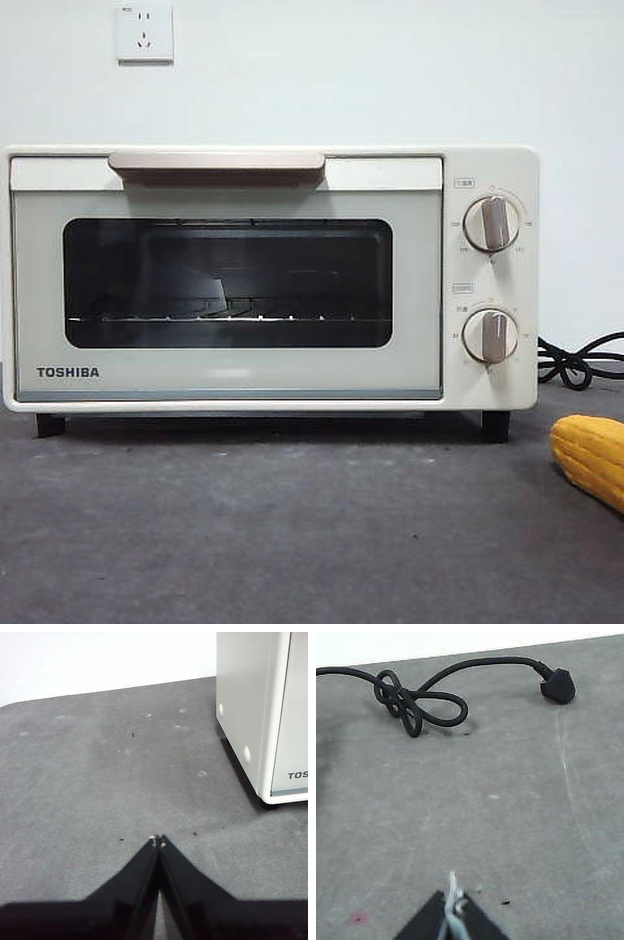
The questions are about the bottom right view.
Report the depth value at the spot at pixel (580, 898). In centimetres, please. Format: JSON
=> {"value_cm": 29.2}
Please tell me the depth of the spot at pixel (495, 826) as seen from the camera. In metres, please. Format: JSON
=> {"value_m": 0.360}
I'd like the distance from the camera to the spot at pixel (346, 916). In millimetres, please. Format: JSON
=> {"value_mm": 290}
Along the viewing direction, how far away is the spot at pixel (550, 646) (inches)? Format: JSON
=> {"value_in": 29.4}
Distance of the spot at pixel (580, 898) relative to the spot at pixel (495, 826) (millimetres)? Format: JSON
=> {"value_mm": 92}
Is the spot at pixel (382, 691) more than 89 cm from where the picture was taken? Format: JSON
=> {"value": false}
